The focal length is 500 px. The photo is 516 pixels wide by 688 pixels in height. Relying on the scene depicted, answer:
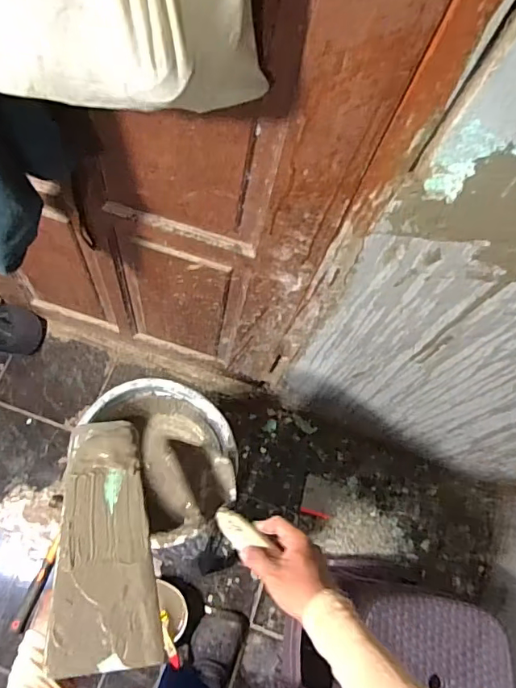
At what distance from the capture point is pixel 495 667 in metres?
0.908

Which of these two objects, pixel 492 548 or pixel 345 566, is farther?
pixel 492 548

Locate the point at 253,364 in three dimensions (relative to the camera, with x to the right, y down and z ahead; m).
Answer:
(-0.020, 0.058, 1.348)

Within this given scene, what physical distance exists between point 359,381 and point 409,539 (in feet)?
1.784

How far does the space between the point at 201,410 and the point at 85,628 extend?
39.1cm

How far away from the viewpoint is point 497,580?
1.343 metres

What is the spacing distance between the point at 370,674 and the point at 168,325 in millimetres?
1001

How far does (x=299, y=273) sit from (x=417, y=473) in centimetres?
88.4

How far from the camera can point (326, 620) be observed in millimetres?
489

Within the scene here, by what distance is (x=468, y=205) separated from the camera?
64.9 cm

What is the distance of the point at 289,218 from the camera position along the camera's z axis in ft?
2.491

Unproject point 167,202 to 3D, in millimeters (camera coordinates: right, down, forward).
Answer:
(-154, -231, 824)

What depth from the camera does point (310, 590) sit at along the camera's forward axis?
0.523m

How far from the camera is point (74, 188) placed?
82.7 cm

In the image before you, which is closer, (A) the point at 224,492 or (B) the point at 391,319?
(A) the point at 224,492

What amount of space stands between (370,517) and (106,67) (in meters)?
1.307

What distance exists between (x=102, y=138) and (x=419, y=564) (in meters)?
1.314

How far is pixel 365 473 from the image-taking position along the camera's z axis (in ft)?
4.844

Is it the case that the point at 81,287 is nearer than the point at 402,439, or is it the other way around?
the point at 81,287

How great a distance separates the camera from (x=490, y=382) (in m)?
1.002

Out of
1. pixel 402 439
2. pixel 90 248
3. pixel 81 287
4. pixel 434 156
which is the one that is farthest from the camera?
pixel 402 439

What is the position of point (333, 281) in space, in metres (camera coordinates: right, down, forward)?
(0.121, -0.104, 0.879)

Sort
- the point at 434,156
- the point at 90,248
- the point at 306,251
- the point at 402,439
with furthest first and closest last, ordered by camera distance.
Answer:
1. the point at 402,439
2. the point at 90,248
3. the point at 306,251
4. the point at 434,156
